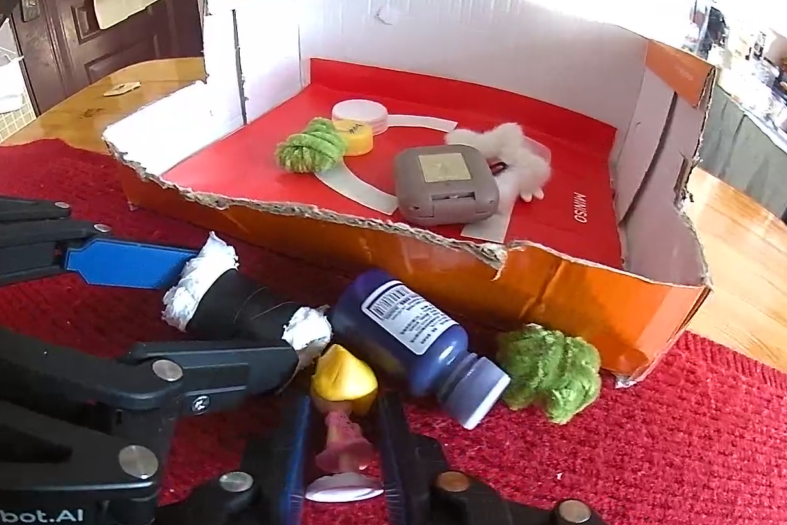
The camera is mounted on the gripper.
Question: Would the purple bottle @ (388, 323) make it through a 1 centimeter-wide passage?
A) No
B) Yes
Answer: A) No

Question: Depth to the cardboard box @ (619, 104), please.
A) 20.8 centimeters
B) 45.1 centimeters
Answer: A) 20.8 centimeters

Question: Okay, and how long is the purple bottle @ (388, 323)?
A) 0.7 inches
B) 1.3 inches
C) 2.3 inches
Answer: C) 2.3 inches

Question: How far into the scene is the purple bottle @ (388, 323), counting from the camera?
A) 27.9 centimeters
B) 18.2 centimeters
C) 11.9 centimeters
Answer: C) 11.9 centimeters

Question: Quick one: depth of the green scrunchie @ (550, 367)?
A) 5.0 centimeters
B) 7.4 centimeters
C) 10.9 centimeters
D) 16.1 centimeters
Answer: C) 10.9 centimeters

